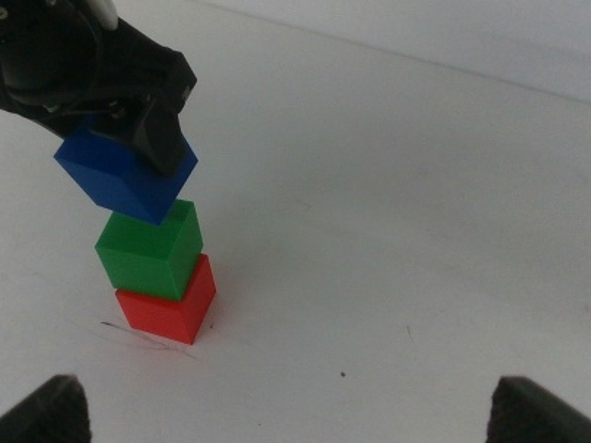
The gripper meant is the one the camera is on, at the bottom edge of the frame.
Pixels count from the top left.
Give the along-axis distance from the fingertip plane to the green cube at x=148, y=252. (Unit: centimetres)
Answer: 27.9 centimeters along the approach axis.
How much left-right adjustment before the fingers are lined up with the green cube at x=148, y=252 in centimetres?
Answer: I'd say 7.1 centimeters to the left.
